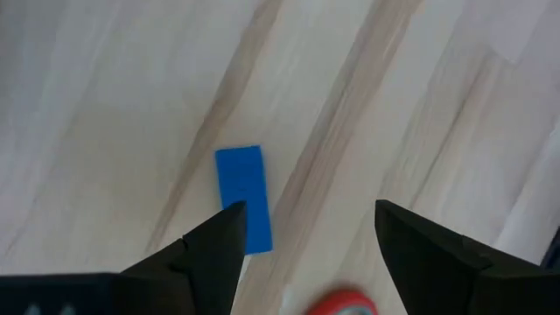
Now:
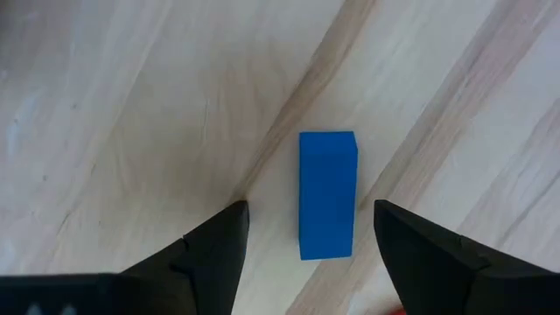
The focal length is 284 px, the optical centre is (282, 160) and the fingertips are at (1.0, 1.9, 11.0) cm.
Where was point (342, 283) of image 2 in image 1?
[274, 276]
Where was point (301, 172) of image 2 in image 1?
[220, 181]
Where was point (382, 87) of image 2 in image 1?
[280, 104]
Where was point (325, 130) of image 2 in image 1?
[236, 147]
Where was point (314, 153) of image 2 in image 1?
[229, 166]
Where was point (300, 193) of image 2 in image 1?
[223, 199]
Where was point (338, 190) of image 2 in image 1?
[253, 193]
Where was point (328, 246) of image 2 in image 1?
[254, 243]
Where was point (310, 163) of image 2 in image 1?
[225, 173]
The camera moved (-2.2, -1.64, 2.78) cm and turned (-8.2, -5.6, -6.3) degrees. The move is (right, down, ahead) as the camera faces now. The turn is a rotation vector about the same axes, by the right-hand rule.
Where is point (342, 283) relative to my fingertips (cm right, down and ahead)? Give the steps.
In image 1: (274, 276)
Lens distortion: small
Corrected for the turn = (274, 276) rotated by (8.2, 5.6, 6.3) degrees = (292, 231)
Shift in y = 231 − 283 = -52 px
Pixels from centre = 231 − 160 = 71 px
Depth = (focal length × move down − pixels from centre × move ahead) ÷ shift = (284 × (-1.64) − 71 × 2.78) ÷ (-52) = (-465.76 − 197.38) ÷ (-52) = -663.14 ÷ (-52) = 12.8 cm
Right of the camera = (x − centre x) × depth ÷ focal length = (342 − 282) × 12.8 ÷ 284 = 2.7 cm
Down from the camera = (y − centre y) × depth ÷ focal length = (283 − 160) × 12.8 ÷ 284 = 5.5 cm
From the fingertips = (right, down, depth) − fingertips = (2.7, 5.5, 12.8) − (1.0, 1.9, 11.0) = (1.7, 3.6, 1.8) cm
Would closing now pinch that exact spot? no
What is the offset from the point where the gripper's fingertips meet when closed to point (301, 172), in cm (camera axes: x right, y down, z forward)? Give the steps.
In image 1: (220, 181)
Lens distortion: small
Corrected for the turn = (220, 181) rotated by (8.2, 5.6, 6.3) degrees = (249, 135)
Shift in x = 249 − 301 = -52 px
Pixels from centre = 249 − 282 = -33 px
Depth = (focal length × move right − pixels from centre × move ahead) ÷ shift = (284 × (-2.2) − (-33) × 2.78) ÷ (-52) = (-624.8 − (-91.74)) ÷ (-52) = -533.06 ÷ (-52) = 10.3 cm
Right of the camera = (x − centre x) × depth ÷ focal length = (301 − 282) × 10.3 ÷ 284 = 0.7 cm
Down from the camera = (y − centre y) × depth ÷ focal length = (172 − 160) × 10.3 ÷ 284 = 0.4 cm
From the fingertips = (right, down, depth) − fingertips = (0.7, 0.4, 10.3) − (1.0, 1.9, 11.0) = (-0.3, -1.5, -0.7) cm
Would closing now pinch that exact spot? maybe
